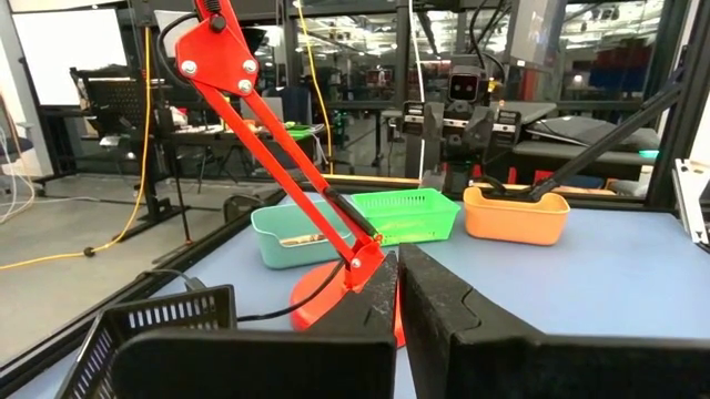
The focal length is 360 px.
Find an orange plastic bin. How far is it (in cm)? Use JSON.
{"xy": [506, 221], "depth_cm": 54.4}
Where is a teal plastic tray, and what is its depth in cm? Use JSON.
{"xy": [282, 222], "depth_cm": 55.7}
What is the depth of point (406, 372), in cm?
30.8
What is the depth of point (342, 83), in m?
3.251
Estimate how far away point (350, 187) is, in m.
0.798
